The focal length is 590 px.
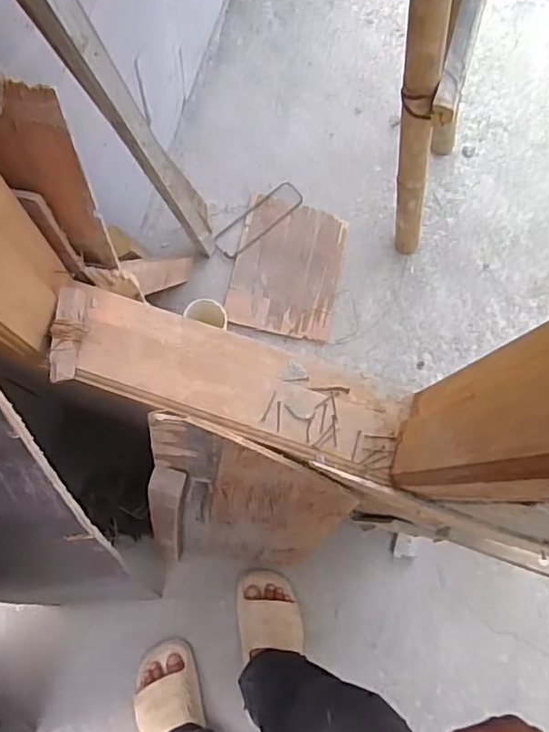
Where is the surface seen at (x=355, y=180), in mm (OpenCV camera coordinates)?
(217, -498, 1574)

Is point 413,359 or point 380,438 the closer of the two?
point 380,438

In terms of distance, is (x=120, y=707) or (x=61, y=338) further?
(x=120, y=707)

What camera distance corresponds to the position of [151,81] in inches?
45.06

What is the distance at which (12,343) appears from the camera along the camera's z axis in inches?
20.77

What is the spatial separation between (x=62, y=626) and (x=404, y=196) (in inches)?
44.97

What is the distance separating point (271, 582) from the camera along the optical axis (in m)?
1.254

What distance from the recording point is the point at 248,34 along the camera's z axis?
1579 mm

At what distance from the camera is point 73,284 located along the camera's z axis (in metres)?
0.642

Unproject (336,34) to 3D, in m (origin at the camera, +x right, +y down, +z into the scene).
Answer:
(0.171, -0.918, 1.603)

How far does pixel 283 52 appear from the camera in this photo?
62.11 inches

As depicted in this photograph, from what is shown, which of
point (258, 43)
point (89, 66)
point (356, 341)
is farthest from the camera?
point (258, 43)

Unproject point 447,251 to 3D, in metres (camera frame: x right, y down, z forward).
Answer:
(0.432, -0.287, 1.482)

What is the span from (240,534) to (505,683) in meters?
0.651

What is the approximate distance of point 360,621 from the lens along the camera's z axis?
1273 mm

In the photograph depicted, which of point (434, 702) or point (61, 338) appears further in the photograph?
point (434, 702)

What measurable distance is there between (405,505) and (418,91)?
2.203 ft

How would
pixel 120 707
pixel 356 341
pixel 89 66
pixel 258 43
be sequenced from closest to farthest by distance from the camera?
pixel 89 66
pixel 120 707
pixel 356 341
pixel 258 43

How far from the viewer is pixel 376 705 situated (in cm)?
66.3

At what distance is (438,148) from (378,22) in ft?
1.403

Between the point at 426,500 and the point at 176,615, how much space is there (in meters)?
0.823

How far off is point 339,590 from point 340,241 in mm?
803

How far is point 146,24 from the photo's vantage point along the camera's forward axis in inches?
40.28
